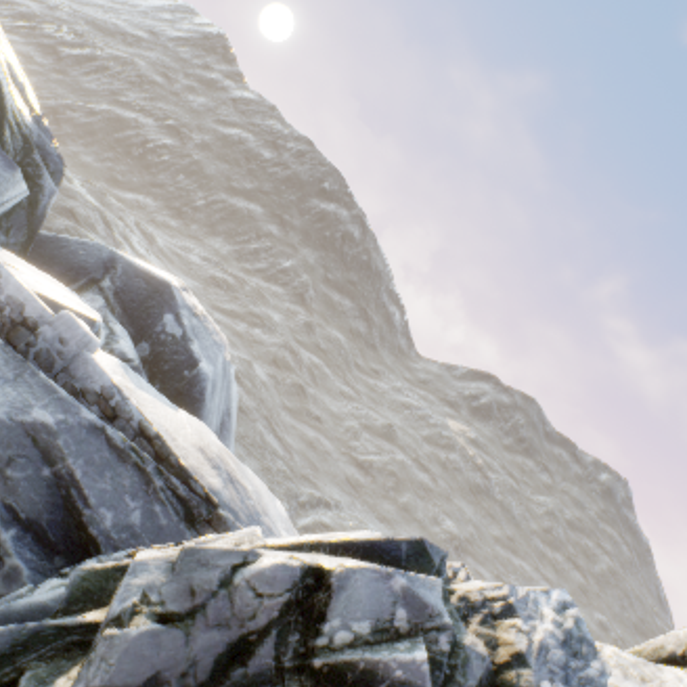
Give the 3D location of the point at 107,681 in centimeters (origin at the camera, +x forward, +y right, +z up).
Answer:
(561, -189, -266)

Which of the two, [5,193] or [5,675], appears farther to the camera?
[5,193]

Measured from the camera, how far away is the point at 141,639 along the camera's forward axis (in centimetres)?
581

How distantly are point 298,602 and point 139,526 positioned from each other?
3817 mm

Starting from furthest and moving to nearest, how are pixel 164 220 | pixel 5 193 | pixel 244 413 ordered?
1. pixel 164 220
2. pixel 244 413
3. pixel 5 193

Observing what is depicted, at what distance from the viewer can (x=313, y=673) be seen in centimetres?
589

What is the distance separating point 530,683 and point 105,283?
56.7 feet

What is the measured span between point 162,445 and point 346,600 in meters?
4.88

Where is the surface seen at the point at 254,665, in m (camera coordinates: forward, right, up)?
(5.89, -0.76, -2.65)

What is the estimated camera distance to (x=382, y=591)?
6.41 meters

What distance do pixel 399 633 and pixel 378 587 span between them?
411 mm

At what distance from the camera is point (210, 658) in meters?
5.85

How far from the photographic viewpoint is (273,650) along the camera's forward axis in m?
5.99

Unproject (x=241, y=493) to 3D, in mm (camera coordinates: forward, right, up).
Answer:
(16243, -2432, -3459)

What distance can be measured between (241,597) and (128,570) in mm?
1294

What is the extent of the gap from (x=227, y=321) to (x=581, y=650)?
55.2m

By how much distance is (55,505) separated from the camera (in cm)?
893

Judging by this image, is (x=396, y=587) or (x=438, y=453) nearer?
(x=396, y=587)

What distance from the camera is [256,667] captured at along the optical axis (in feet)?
19.3

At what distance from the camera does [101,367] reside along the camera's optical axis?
10.5 metres

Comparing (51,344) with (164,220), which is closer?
(51,344)

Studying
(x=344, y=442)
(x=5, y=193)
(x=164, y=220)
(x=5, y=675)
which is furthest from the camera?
(x=164, y=220)

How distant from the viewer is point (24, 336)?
10.4 meters
